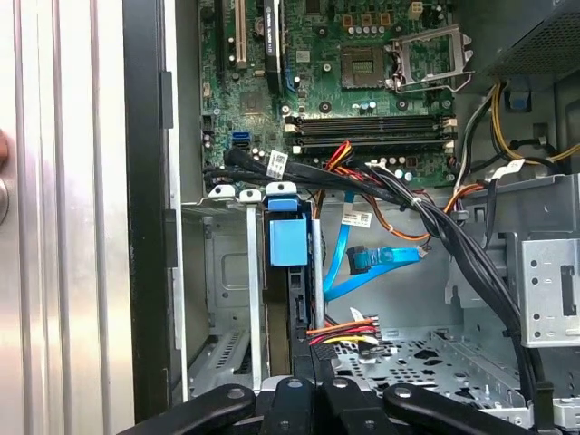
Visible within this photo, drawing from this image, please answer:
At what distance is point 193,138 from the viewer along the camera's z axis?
12.38 inches

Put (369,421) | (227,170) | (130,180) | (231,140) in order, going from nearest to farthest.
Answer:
(369,421) < (130,180) < (227,170) < (231,140)

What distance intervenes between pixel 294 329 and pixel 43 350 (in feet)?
1.004

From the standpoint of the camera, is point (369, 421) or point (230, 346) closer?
point (369, 421)

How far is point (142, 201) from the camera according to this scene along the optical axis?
18.9cm

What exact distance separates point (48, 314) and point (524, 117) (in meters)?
0.523

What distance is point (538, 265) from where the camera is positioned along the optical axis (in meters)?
0.201

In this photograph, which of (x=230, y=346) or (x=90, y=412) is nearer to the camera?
(x=230, y=346)

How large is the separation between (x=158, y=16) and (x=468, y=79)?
0.884ft

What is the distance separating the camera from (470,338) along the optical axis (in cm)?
33.3

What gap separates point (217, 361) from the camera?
28.6 centimetres

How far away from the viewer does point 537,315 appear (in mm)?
200

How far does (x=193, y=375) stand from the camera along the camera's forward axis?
263 mm

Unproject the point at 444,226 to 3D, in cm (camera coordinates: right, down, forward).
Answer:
(12.0, 0.4, 27.4)

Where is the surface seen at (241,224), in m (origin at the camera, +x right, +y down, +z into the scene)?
(-0.046, 0.003, 0.358)

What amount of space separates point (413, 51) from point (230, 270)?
0.279m

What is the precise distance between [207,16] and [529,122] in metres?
0.337

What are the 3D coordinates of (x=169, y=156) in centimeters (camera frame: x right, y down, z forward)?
(-6.4, -3.6, 19.6)

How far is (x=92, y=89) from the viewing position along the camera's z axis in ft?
1.211

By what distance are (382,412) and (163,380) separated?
0.440 ft

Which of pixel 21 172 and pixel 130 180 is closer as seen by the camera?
pixel 130 180

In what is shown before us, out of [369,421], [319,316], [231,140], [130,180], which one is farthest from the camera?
[231,140]

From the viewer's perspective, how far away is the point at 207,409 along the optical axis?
9.7 centimetres
